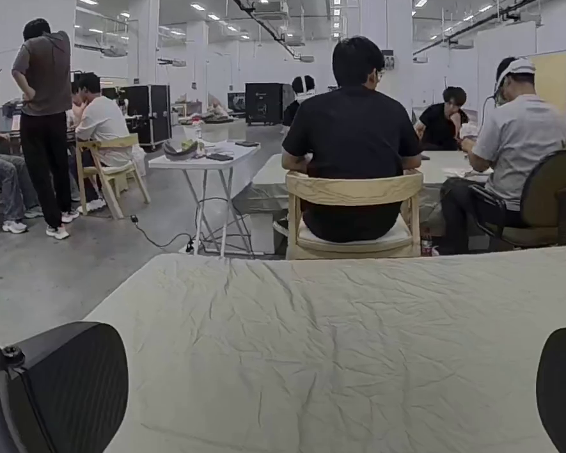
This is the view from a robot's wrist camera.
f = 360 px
**Range to point (157, 309) in feet? No need to be exact.**
Approx. 3 feet.

**Pick the farther one: point (224, 345) or point (266, 233).**
Point (266, 233).

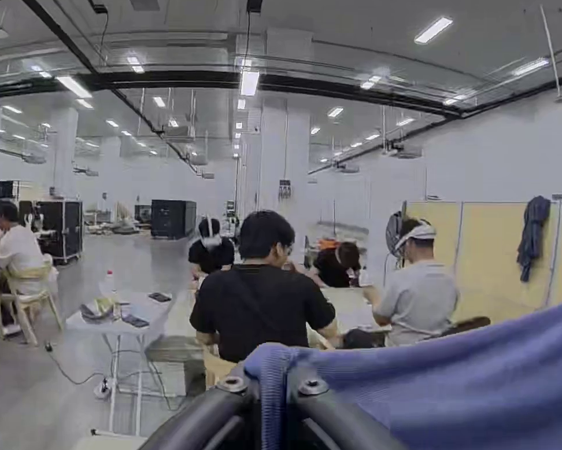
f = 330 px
**Range to point (7, 201) in feet? No need to be exact.**
Approx. 8 feet.

**Pick the farther one: point (142, 315) or point (346, 201).**
Point (346, 201).

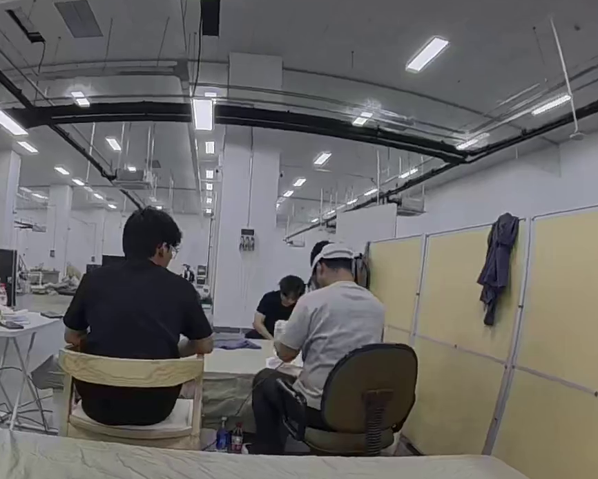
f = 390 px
**Range to point (266, 114) in feet? No need to be exact.**
Approx. 21 feet.

**Pick the farther one: point (430, 148) or point (93, 349).**
Point (430, 148).

